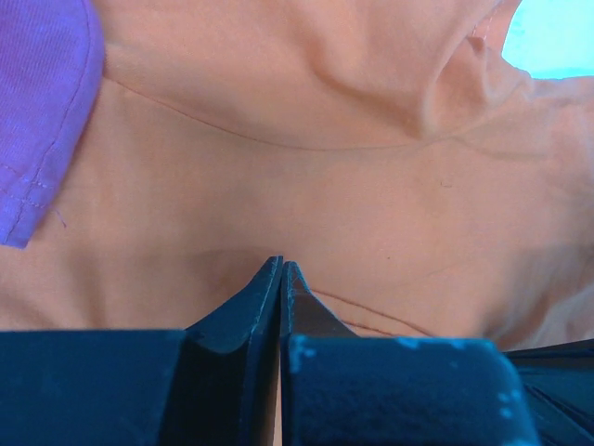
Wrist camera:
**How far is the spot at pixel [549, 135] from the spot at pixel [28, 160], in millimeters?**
233

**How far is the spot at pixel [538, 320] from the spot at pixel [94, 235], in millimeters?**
251

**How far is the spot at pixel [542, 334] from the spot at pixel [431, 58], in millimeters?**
194

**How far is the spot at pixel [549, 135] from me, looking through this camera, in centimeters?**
19

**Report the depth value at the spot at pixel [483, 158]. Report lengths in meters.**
0.18

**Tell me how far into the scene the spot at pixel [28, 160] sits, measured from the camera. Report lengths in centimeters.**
11

